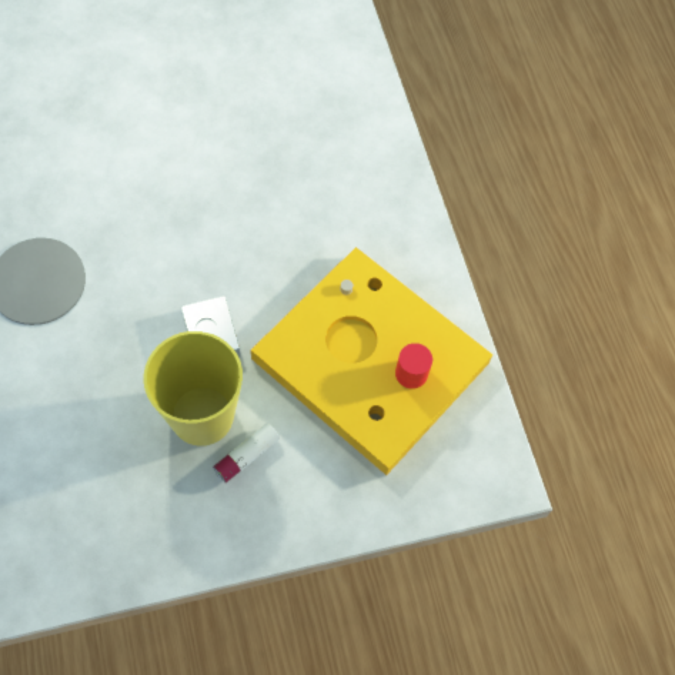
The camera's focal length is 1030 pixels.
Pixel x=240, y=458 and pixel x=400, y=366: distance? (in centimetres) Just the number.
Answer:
18.0
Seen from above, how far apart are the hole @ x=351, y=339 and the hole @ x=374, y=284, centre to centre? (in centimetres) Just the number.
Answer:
6.8
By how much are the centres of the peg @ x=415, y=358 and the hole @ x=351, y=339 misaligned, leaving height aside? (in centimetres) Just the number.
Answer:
7.0
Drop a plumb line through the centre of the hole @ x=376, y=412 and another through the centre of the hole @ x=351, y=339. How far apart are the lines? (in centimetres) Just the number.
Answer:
8.3
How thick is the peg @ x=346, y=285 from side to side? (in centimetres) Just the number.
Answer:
1.3
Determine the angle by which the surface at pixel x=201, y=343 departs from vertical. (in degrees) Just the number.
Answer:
8
